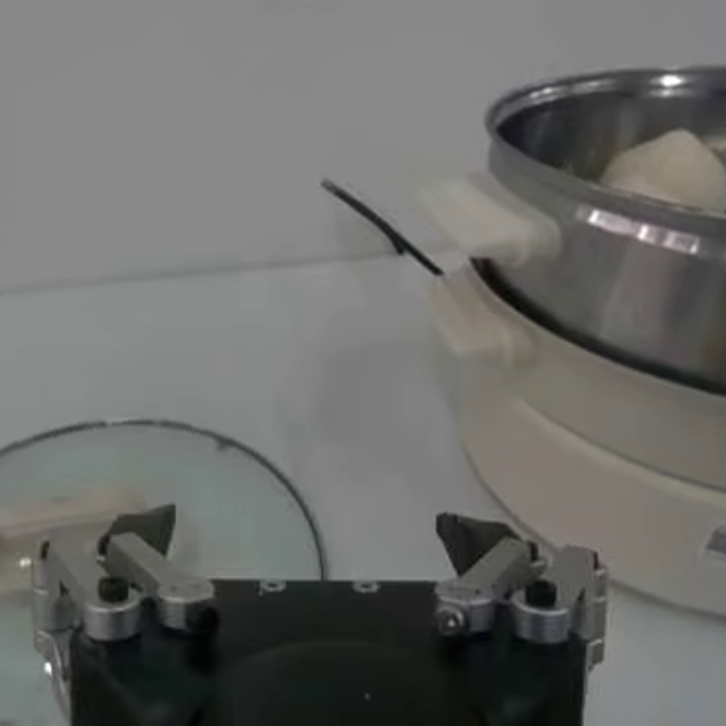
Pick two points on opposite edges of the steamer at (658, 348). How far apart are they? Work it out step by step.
Physical size ≈ 33.3 cm
Edges: (658, 70), (658, 598)
Size in pixels = 598 - 70 = 528 px
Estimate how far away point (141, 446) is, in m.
0.48
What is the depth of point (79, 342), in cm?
60.8
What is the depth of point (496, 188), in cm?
34.5
